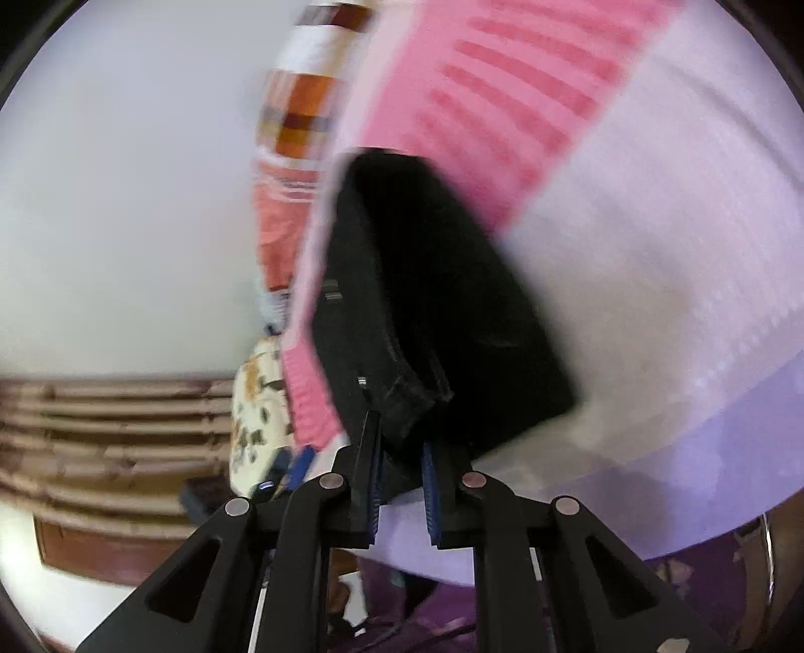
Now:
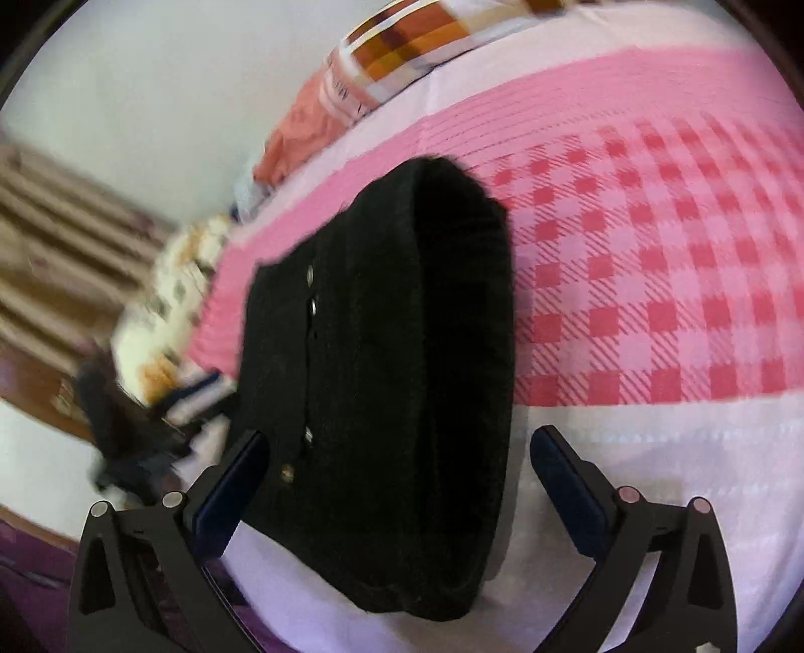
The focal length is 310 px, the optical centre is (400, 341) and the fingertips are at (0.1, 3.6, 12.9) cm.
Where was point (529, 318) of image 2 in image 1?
[476, 194]
